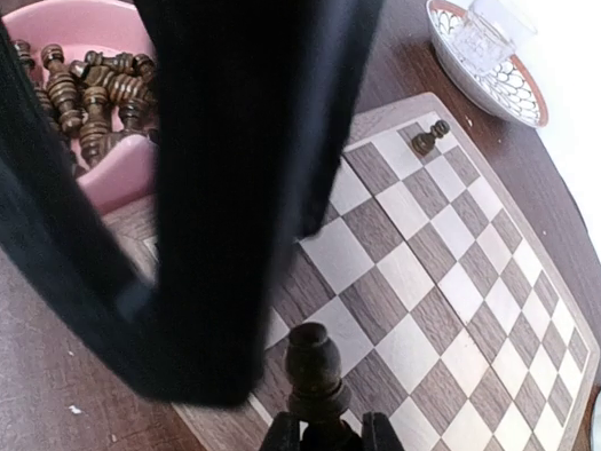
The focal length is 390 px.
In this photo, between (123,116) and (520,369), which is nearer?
(123,116)

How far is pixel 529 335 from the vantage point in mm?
228

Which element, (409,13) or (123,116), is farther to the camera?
(409,13)

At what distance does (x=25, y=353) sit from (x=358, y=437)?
0.14 m

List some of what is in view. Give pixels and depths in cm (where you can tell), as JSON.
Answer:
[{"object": "clear glass", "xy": [490, 24]}, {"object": "dark pawn", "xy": [316, 379], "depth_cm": 7.4}, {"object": "patterned bowl", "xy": [503, 79], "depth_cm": 44.8}]

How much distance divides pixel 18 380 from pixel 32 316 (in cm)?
2.8

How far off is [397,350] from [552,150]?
17.85 inches

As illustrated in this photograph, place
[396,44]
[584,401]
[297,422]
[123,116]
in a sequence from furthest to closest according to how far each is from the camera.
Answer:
[396,44]
[584,401]
[123,116]
[297,422]

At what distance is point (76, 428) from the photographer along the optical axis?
0.413ft

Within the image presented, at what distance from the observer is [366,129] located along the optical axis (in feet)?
0.79

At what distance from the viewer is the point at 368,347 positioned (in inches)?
6.80

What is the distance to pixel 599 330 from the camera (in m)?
0.33

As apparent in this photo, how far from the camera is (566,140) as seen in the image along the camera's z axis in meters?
0.45

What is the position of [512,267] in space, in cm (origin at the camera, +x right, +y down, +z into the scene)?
(15.2, 3.0, 25.1)

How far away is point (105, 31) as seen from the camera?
186 mm

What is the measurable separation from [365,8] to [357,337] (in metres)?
0.14

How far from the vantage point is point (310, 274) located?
177 millimetres

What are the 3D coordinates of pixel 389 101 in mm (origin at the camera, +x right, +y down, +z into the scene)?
(75, -106, 312)
